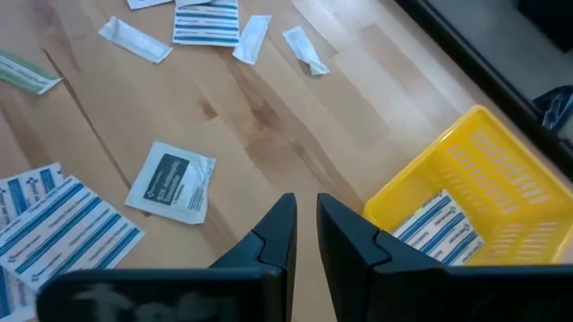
The yellow tray @ <484, 170> is how far from the camera, in inches? -> 10.0 inches
Which is the more distant of the point at <377, 14> and the point at <89, 141>? -> the point at <377, 14>
The grey-printed packet @ <172, 182> is how far from the yellow tray @ <484, 170>, in inches? -> 10.3 inches
Estimate how far from the lens the point at <201, 255> is. In inches, please. -> 7.8 inches
Measured from the camera, is the point at <135, 283> farther than the point at <460, 261>? -> no
